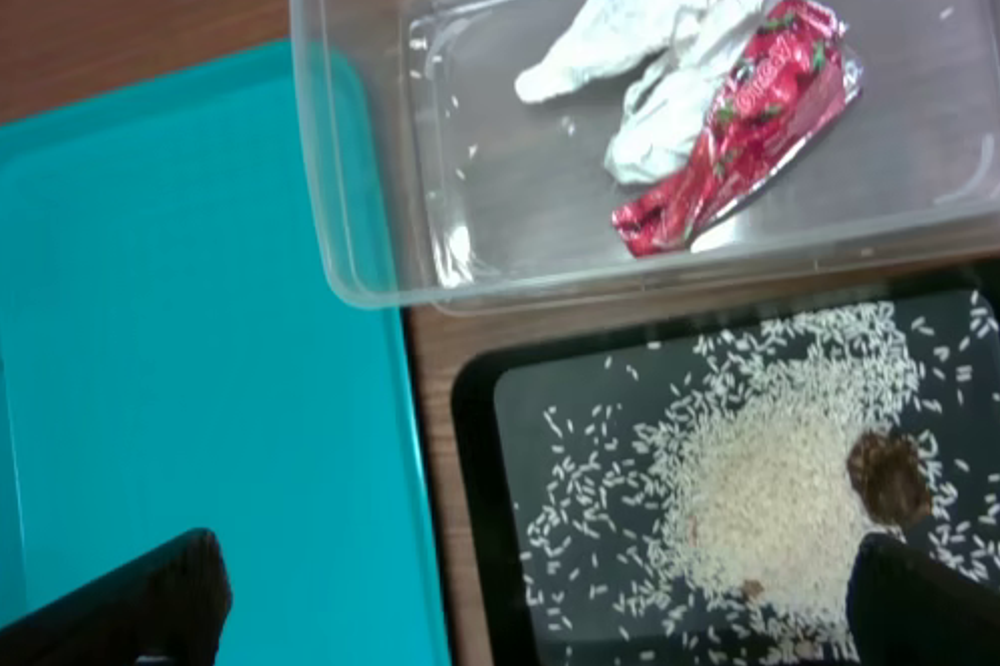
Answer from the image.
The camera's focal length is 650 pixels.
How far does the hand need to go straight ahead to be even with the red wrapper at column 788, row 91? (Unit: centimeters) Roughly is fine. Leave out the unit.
23
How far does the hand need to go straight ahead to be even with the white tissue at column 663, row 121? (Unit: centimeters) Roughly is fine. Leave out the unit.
25
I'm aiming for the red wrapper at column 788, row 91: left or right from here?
right
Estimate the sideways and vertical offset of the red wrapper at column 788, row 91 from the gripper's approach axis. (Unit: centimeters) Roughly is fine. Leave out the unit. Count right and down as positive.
[11, -5]
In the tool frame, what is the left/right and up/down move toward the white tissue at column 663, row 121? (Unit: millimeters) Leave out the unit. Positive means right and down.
[59, -33]
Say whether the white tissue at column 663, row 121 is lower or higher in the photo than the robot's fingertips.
higher
